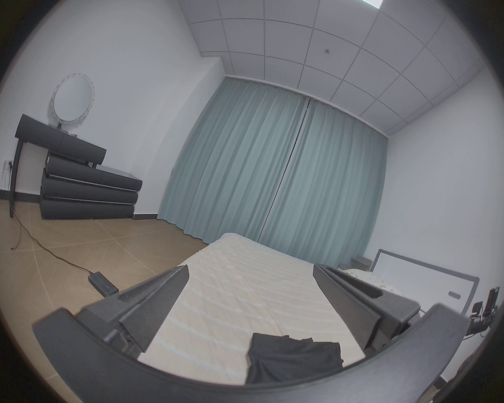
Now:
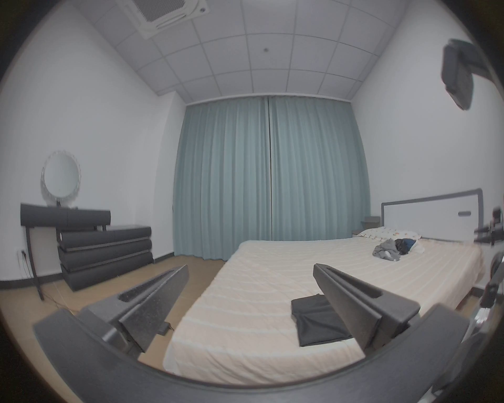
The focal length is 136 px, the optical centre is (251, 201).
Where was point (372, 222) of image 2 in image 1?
[362, 264]
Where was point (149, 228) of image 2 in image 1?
[140, 182]
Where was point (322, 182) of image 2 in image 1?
[331, 204]
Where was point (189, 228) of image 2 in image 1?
[181, 198]
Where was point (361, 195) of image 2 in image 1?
[362, 232]
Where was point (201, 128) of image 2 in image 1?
[231, 103]
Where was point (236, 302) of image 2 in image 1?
[188, 310]
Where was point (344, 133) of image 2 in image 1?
[370, 165]
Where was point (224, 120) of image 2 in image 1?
[257, 103]
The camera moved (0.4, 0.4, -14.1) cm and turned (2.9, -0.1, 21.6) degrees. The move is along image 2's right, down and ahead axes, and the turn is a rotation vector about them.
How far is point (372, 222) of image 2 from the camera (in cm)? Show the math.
Same point in image 1: (362, 264)
Lens distortion: too large to triangulate
Estimated depth ≈ 162.7 cm
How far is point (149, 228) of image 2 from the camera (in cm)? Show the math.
Same point in image 1: (140, 182)
Lens distortion: too large to triangulate
Estimated depth ≈ 161.5 cm
